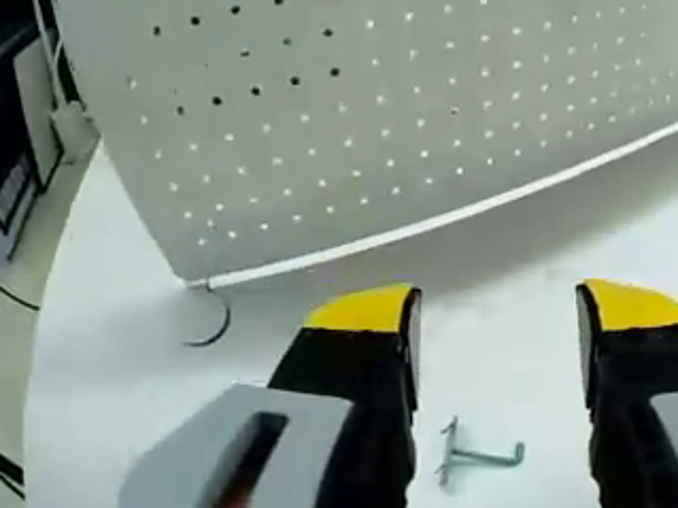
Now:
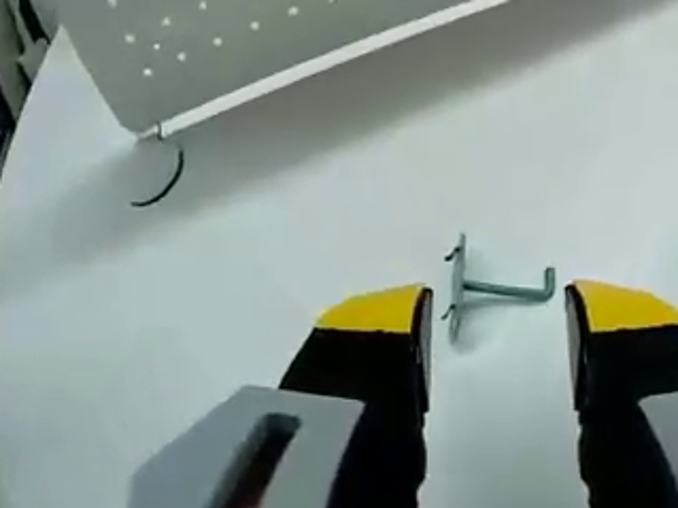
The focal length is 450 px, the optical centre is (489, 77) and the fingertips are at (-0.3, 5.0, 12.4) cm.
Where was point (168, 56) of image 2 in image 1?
[213, 215]
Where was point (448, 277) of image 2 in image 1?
[444, 442]
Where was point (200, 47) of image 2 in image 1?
[242, 208]
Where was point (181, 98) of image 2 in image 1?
[228, 258]
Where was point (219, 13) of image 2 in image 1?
[257, 179]
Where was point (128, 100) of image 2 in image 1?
[179, 251]
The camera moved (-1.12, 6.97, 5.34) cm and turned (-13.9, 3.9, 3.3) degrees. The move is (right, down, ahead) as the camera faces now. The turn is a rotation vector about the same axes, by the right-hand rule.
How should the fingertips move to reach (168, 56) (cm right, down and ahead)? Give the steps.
In image 1: (213, 215)
Lens distortion: too large to triangulate
Depth by eye ≈ 21.8 cm
Right of the camera ≈ -19.1 cm
Down from the camera ≈ -1.2 cm
From the fingertips = (right, down, depth) − fingertips = (-19.1, -1.2, 21.8) − (-0.3, 5.0, 12.4) = (-18.8, -6.2, 9.4) cm
Between the fingers? no
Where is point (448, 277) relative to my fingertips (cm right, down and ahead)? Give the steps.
In image 1: (444, 442)
Lens distortion: too large to triangulate
Depth by eye ≈ 17.6 cm
Right of the camera ≈ -1.7 cm
Down from the camera ≈ 8.4 cm
From the fingertips = (right, down, depth) − fingertips = (-1.7, 8.4, 17.6) − (-0.3, 5.0, 12.4) = (-1.4, 3.4, 5.2) cm
Between the fingers? no
